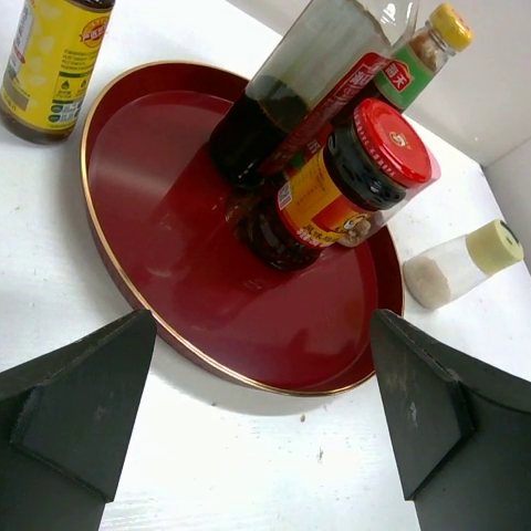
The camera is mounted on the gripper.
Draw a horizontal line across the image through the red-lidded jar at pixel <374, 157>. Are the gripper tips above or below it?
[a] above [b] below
b
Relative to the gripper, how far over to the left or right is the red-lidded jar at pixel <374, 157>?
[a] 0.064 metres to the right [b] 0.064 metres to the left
a
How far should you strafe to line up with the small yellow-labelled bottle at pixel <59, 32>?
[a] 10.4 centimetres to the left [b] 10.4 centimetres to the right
a
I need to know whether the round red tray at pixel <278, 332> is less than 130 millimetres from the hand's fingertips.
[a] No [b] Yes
a
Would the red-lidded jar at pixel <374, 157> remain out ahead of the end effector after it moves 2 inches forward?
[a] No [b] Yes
b
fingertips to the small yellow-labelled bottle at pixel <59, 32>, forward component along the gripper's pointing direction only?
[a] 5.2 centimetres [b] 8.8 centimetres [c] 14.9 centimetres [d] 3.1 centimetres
c
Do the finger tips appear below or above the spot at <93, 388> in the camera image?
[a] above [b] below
a
